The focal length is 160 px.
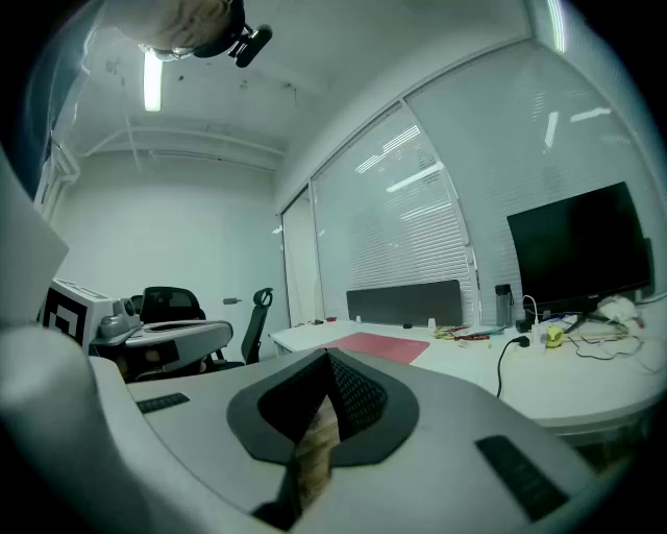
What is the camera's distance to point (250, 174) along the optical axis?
7.334 feet

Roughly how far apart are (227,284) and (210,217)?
0.958 m

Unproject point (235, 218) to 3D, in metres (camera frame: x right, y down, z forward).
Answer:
(-1.383, -0.713, 1.997)

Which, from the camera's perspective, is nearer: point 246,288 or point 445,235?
point 445,235

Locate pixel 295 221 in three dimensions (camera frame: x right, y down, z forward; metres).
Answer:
(-0.530, -0.683, 2.225)

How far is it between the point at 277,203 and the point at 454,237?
8.025 ft

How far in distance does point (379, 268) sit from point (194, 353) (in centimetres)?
108.0

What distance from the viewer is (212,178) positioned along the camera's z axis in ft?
6.058

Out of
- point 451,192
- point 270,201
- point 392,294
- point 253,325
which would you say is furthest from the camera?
point 270,201

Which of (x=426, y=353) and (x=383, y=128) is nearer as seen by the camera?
(x=426, y=353)

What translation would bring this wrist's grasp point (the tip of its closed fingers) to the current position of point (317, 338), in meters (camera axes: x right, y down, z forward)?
(-0.078, 0.365, 0.782)

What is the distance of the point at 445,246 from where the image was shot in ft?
2.450

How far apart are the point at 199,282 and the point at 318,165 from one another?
198.4 centimetres

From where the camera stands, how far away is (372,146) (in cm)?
110.1

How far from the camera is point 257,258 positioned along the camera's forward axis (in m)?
2.113

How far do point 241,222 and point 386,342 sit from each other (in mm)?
2303

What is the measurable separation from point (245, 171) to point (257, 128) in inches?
29.50

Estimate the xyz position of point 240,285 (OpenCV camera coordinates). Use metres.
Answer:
(-1.204, 0.225, 1.902)

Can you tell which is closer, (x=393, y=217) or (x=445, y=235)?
(x=445, y=235)

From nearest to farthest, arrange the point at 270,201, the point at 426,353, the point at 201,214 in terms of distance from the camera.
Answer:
1. the point at 426,353
2. the point at 201,214
3. the point at 270,201

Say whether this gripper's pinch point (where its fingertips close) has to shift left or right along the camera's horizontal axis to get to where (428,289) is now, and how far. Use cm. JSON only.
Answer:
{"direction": "right", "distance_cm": 54.2}

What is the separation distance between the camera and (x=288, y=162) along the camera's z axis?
221.3cm

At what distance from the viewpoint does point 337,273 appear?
1.419m

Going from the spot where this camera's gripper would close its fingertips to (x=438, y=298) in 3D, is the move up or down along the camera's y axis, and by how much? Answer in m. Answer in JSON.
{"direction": "down", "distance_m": 0.110}

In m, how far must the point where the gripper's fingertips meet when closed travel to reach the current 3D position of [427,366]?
0.515

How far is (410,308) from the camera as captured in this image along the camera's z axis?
86.4 cm

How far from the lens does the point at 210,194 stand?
181.3 centimetres
